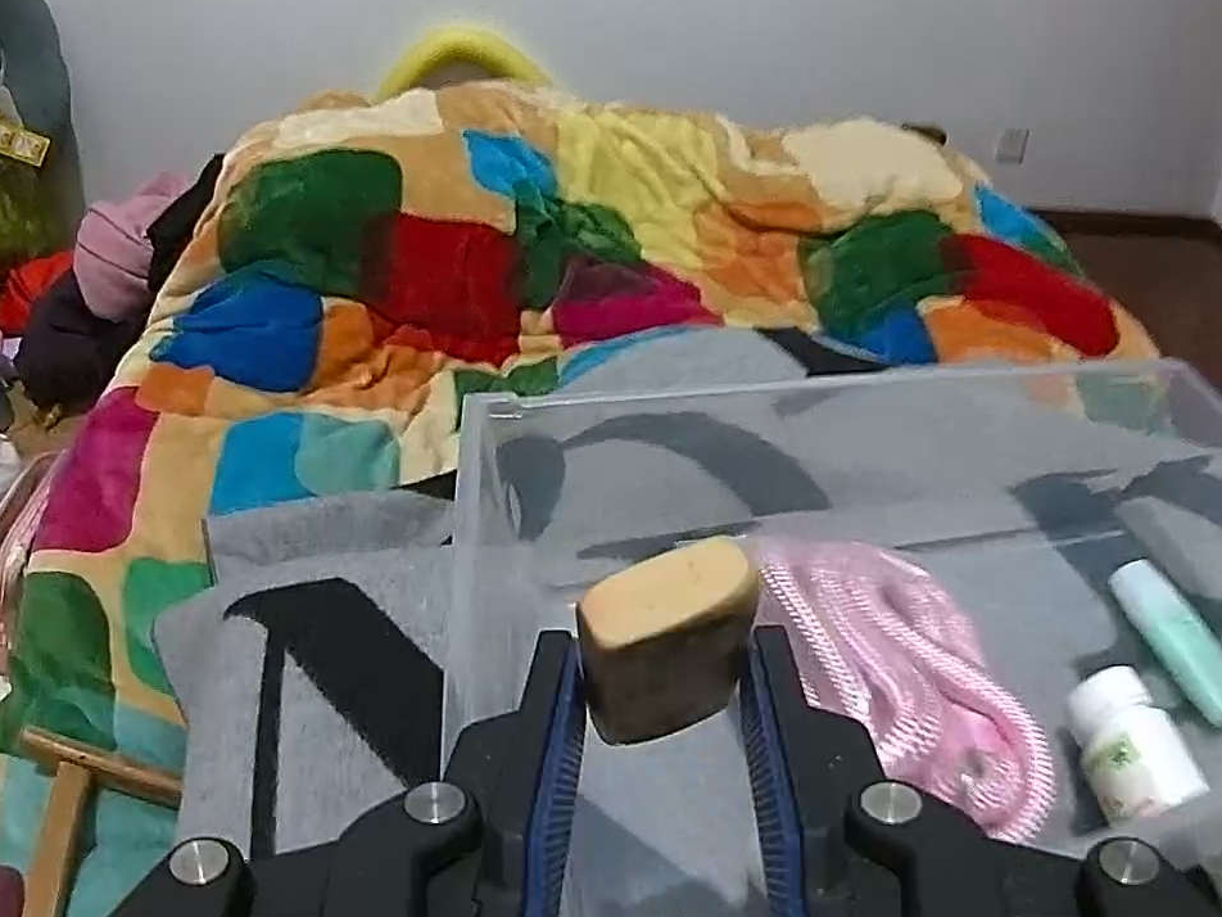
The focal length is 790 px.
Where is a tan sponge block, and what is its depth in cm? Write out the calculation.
Position in the image: (664, 641)
Edge pixels: (584, 675), (757, 610)
Apparent span = √((757 - 584)² + (675 - 610)²) = 185 px
Actual span ≈ 2.6 cm
Depth = focal length · actual span / apparent span = 790 · 2.6 / 185 = 11.1 cm
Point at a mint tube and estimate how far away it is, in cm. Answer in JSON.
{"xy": [1181, 641], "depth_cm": 22.1}
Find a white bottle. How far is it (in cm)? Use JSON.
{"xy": [1136, 740], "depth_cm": 17.8}
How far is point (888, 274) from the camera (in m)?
0.68
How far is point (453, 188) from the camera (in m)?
0.62
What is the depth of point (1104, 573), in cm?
26.4
